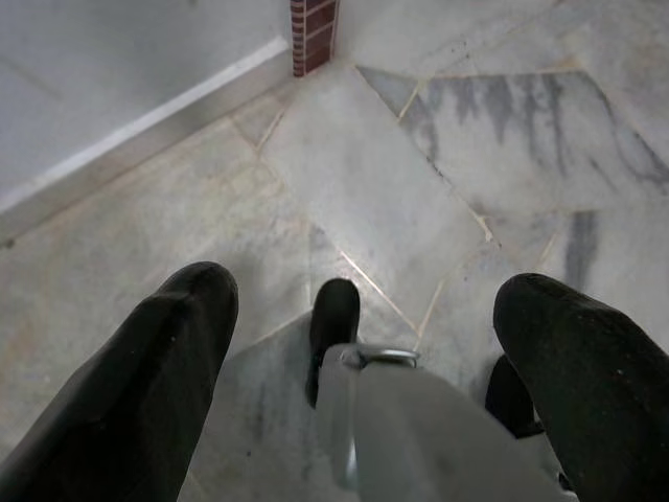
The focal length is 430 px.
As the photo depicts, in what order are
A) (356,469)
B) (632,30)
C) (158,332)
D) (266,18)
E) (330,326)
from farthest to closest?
(632,30), (330,326), (266,18), (356,469), (158,332)

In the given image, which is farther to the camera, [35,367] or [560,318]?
[35,367]

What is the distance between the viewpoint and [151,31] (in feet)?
1.423

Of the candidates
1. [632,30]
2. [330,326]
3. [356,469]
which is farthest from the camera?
[632,30]

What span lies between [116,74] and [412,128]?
0.422 metres

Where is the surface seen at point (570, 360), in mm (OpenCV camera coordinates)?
(42, 20, 76)

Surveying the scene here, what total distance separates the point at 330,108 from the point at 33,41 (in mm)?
397

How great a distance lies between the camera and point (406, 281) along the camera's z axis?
65.9 centimetres

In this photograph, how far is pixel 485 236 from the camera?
26.54 inches

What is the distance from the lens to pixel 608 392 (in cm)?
6.6

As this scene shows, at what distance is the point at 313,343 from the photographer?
0.607 metres

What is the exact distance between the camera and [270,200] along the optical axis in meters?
0.654

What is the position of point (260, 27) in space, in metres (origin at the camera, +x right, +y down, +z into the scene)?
(-0.097, -0.280, 0.529)

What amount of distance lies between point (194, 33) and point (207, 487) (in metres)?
0.604

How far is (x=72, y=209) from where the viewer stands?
2.054 feet

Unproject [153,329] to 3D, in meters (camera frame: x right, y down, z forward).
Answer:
(-0.030, 0.013, 0.068)

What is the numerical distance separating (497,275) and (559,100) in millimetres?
315

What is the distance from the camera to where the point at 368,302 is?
25.70 inches

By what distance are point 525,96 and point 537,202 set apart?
17.8 centimetres

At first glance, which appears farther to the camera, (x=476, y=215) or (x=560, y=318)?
(x=476, y=215)

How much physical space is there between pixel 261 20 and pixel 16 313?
53.4 centimetres

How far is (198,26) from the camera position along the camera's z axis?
465mm

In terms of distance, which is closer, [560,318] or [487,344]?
[560,318]
